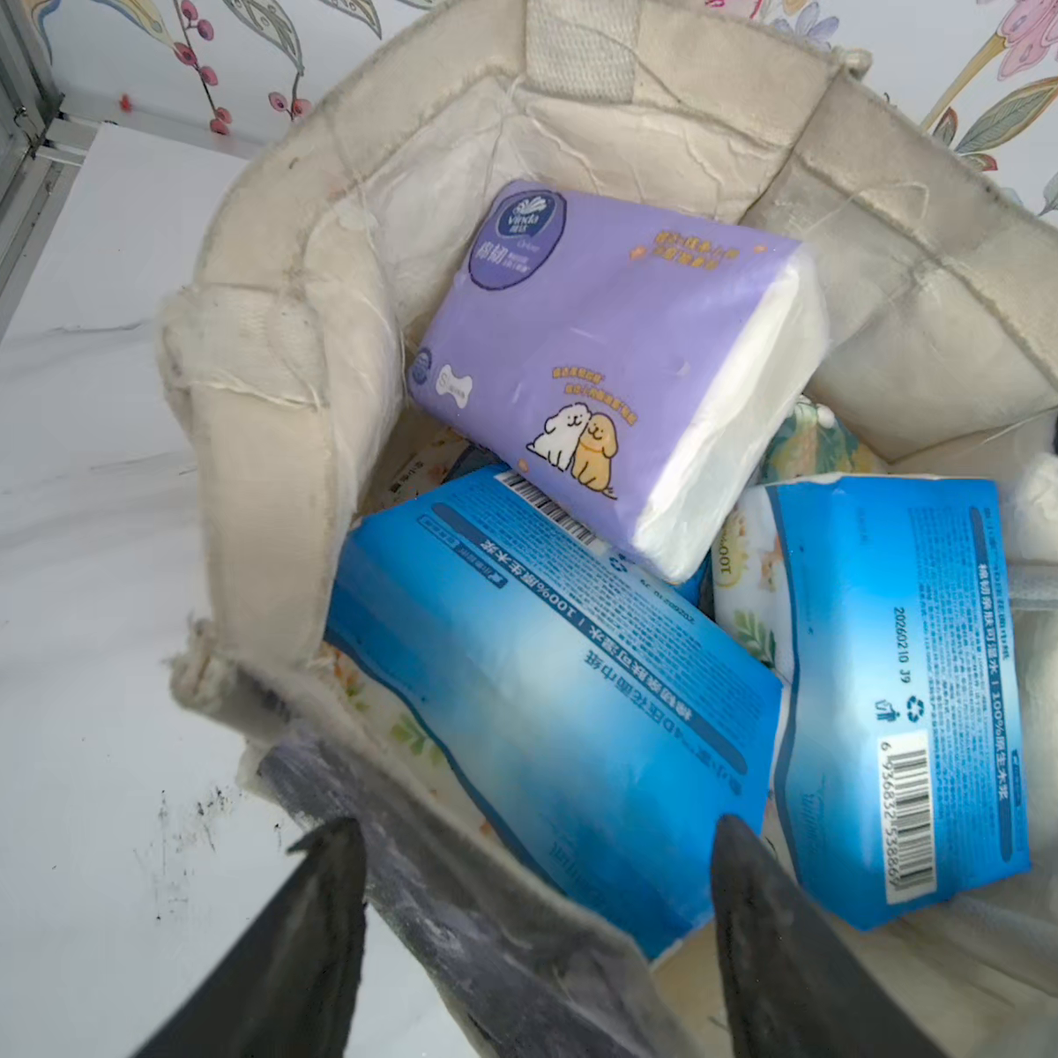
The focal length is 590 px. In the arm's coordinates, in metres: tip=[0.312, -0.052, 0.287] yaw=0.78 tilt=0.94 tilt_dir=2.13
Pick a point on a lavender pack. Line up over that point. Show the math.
Lavender pack: pixel (611, 366)
Going straight down, the gripper lands at: (402, 825)
Gap right in the image ≈ 0.030 m
Gap up in the image ≈ 0.119 m
Image right, in the arm's axes = (cos(yaw), sin(yaw)) = (cos(0.78), sin(0.78)) = (0.711, 0.703)
Image up, in the arm's axes = (-sin(yaw), cos(yaw)) = (-0.703, 0.711)
Move = gap right × image right + gap up × image up = 0.030 × (0.711, 0.703) + 0.119 × (-0.703, 0.711) = (-0.062, 0.106) m
Target = tip + move = (0.312, -0.052) + (-0.062, 0.106) = (0.250, 0.054) m
Length of the move = √((-0.062)² + 0.106²) = 0.123 m
Already lined up (within 0.02 m)? 0.123 ≥ 0.02, so no
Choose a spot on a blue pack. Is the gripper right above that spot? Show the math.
Blue pack: pixel (555, 678)
Going straight down, the gripper lands at: (402, 825)
Gap right in the image ≈ 0.017 m
Gap up in the image ≈ 0.035 m
Image right, in the arm's axes = (cos(yaw), sin(yaw)) = (cos(0.78), sin(0.78)) = (0.711, 0.703)
Image up, in the arm's axes = (-sin(yaw), cos(yaw)) = (-0.703, 0.711)
Move = gap right × image right + gap up × image up = 0.017 × (0.711, 0.703) + 0.035 × (-0.703, 0.711) = (-0.013, 0.037) m
Target = tip + move = (0.312, -0.052) + (-0.013, 0.037) = (0.299, -0.015) m
Length of the move = √((-0.013)² + 0.037²) = 0.039 m
Lined up (within 0.02 m)? 0.039 ≥ 0.02, so no
